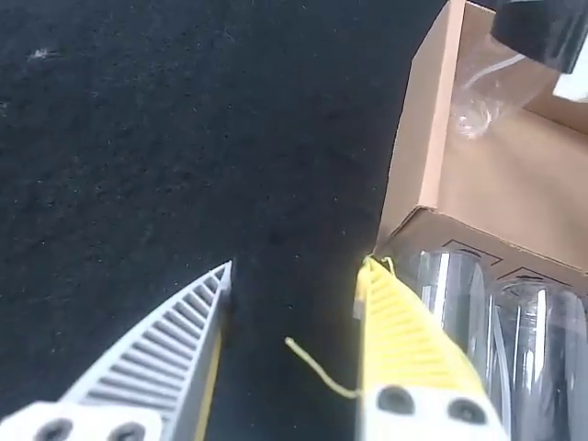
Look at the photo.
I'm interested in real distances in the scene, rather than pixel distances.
Q: How far is point x=564, y=154 to point x=347, y=220? No need to be exact.
A: 165 mm
Q: Range to point x=109, y=94? No need to be exact.
A: 228 mm
Q: Report the depth value at point x=347, y=220. No need to be exact.
A: 216 mm
Q: Work out how far point x=366, y=153 is from point x=191, y=391. No need to be exact.
A: 183 mm
Q: Which one is deeper in the image, point x=288, y=163 or point x=14, y=340?
A: Point x=288, y=163
